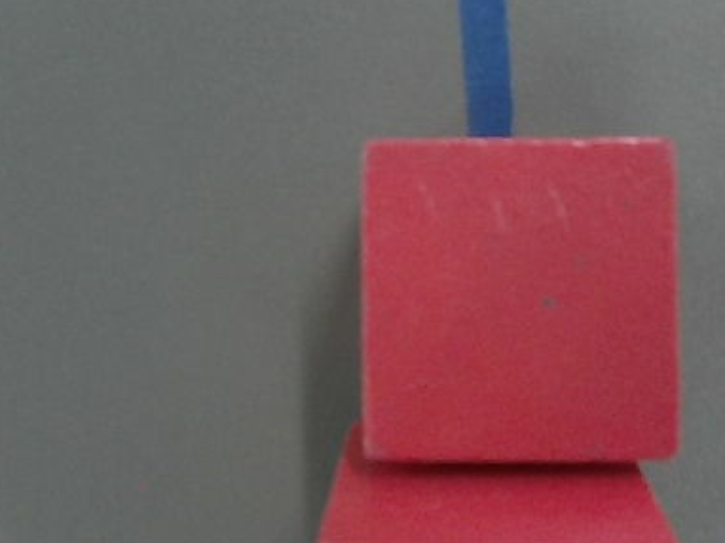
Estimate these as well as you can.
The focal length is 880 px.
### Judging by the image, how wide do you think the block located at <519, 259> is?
48 mm

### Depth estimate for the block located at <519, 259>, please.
135 mm

